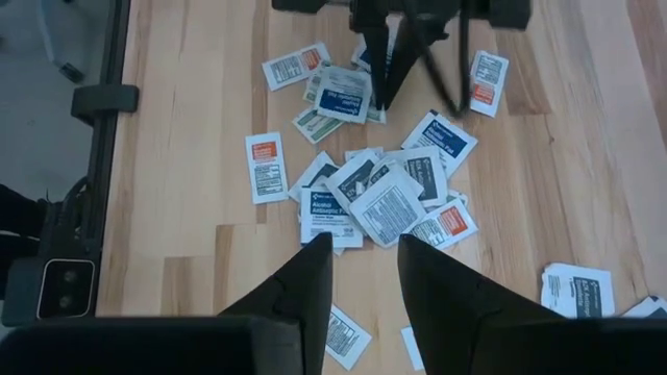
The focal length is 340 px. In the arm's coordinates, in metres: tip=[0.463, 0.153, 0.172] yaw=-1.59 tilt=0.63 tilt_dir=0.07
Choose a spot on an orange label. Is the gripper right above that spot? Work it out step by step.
Orange label: at (452, 222)
Where the gripper would land: (360, 267)
Gap right in the picture ~ 0.078 m
Gap up in the picture ~ 0.037 m
Picture right, in the arm's axes = (cos(yaw), sin(yaw)) = (cos(-1.59), sin(-1.59)) = (-0.019, -1.000)
Picture up, in the arm's axes = (-sin(yaw), cos(yaw)) = (1.000, -0.019)
Move = gap right * picture right + gap up * picture up = 0.078 * (-0.019, -1.000) + 0.037 * (1.000, -0.019) = (0.036, -0.079) m
Goal = tip + move = (0.463, 0.153) + (0.036, -0.079) = (0.499, 0.074) m
Length of the move = sqrt(0.036**2 + (-0.079)**2) = 0.087 m
Lined up (within 0.02 m)? 0.087 >= 0.02, so no
